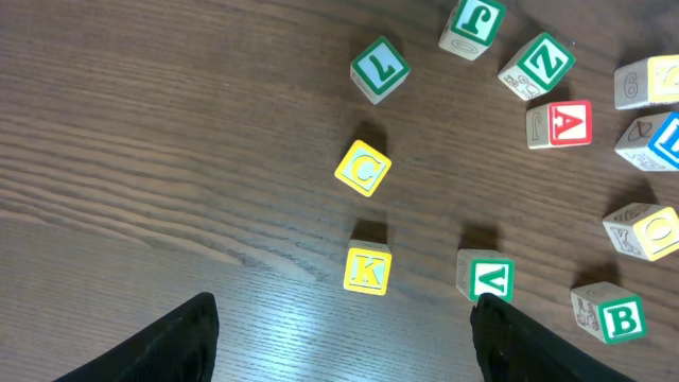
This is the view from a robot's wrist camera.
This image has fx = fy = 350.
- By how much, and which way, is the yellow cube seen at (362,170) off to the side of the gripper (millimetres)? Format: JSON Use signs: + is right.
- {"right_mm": 14}
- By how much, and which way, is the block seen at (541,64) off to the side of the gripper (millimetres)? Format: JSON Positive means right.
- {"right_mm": 135}
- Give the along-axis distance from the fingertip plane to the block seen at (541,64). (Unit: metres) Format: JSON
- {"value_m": 0.174}
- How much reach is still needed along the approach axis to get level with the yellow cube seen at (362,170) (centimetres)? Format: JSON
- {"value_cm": 14.7}
